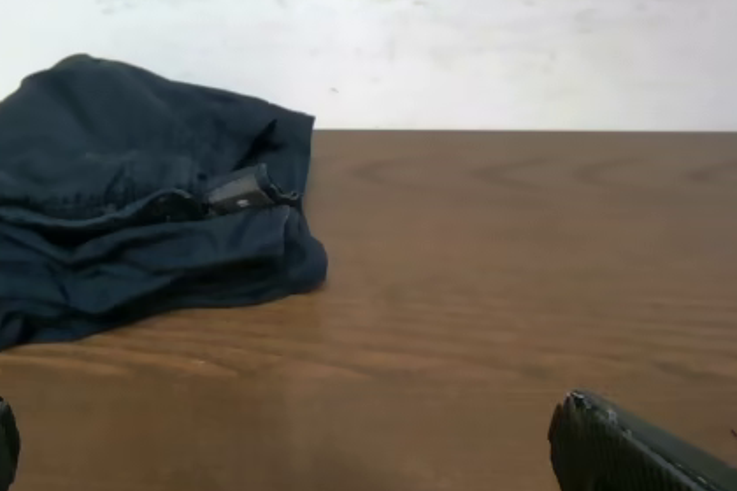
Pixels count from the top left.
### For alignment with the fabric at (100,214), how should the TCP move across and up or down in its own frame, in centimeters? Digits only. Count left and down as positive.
10.3, 6.2

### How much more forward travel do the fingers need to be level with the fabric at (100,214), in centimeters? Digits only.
21.5

